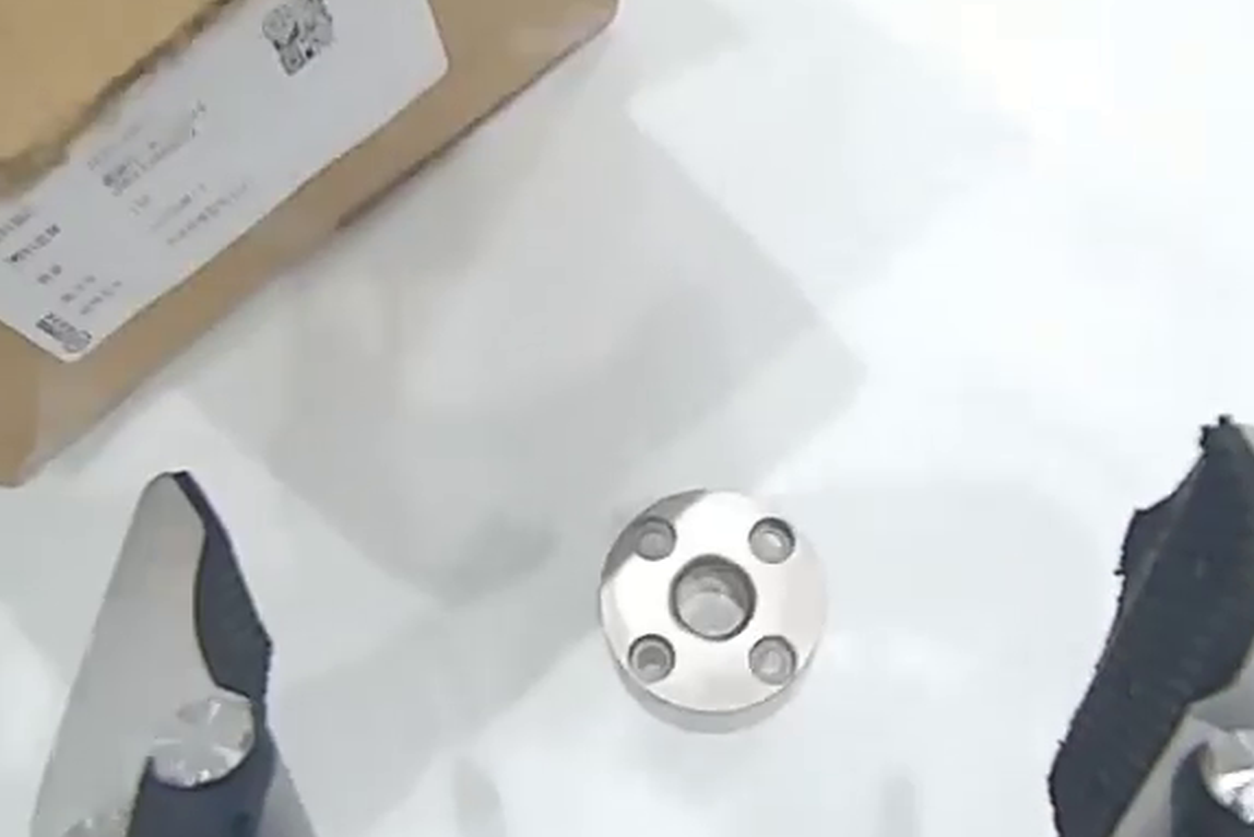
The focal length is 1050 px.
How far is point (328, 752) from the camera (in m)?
0.27
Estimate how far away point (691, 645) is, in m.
0.26
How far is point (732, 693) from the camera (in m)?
0.25
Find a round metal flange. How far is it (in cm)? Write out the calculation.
Pixel: (711, 586)
Edges: (712, 492), (712, 726)
Apparent size = 726 − 492 = 234 px
Real size ≈ 5.8 cm
Depth = focal length × real size / apparent size = 1050 × 5.8 / 234 = 26.0 cm
